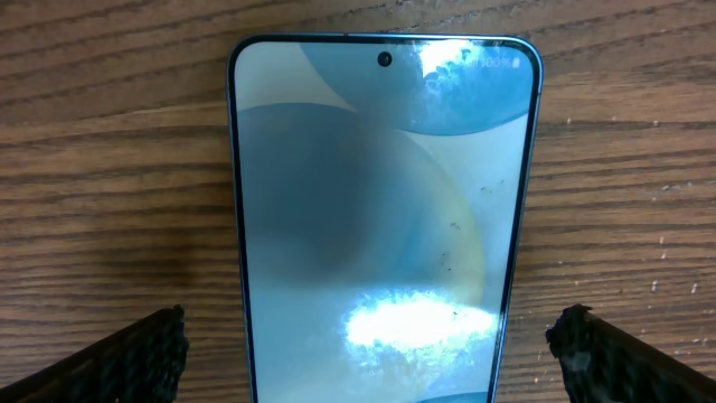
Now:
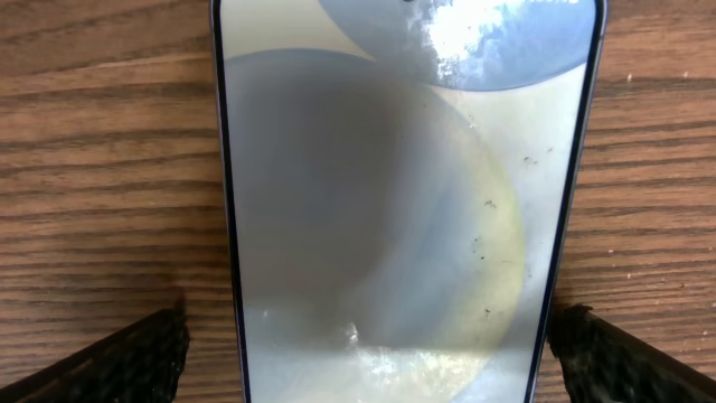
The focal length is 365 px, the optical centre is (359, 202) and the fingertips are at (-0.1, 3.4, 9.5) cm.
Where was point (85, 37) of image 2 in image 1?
[123, 90]
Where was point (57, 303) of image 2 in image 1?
[92, 308]
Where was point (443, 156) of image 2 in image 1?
[414, 187]
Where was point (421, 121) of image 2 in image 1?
[396, 159]
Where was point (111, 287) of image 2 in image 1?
[138, 294]
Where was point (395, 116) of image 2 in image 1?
[375, 155]
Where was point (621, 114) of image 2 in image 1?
[564, 150]
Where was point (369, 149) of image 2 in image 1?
[354, 181]
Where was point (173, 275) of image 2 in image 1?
[191, 284]
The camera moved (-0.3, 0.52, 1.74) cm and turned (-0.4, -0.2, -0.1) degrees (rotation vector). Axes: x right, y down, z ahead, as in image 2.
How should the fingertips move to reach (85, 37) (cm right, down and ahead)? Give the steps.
Same point in image 1: (123, 90)
Lens distortion: small
Without the rotation = (123, 90) rotated by (0.4, 0.2, 0.1) degrees = (124, 87)
Shift in y = 87 - 37 = 50 px
Pixels from centre = 87 - 202 = -115 px
Depth = (focal length * move down - pixels from centre * move ahead) / shift = (365 * 0.52 - (-115) * 1.74) / 50 = (189.8 - (-200.1)) / 50 = 389.9 / 50 = 7.8 cm
Right of the camera = (x - centre x) * depth / focal length = (85 - 359) * 7.8 / 365 = -5.9 cm
Down from the camera = (y - centre y) * depth / focal length = (37 - 202) * 7.8 / 365 = -3.5 cm
Offset = (right, down, depth) - fingertips = (-5.9, -3.5, 7.8) - (-0.1, 3.4, 9.5) = (-5.8, -6.9, -1.7) cm
Between the fingers? no
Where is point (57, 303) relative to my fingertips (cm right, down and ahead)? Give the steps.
Same point in image 1: (92, 308)
Lens distortion: small
Without the rotation = (92, 308) rotated by (0.4, 0.2, 0.1) degrees = (94, 305)
Shift in x = 94 - 57 = 37 px
Pixels from centre = 94 - 359 = -265 px
Depth = (focal length * move right - pixels from centre * move ahead) / shift = (365 * (-0.3) - (-265) * 1.74) / 37 = (-109.5 - (-461.1)) / 37 = 351.6 / 37 = 9.5 cm
Right of the camera ≈ -8.0 cm
Down from the camera ≈ 2.7 cm
Offset = (right, down, depth) - fingertips = (-8.0, 2.7, 9.5) - (-0.1, 3.4, 9.5) = (-7.9, -0.7, 0.0) cm
Between the fingers? no
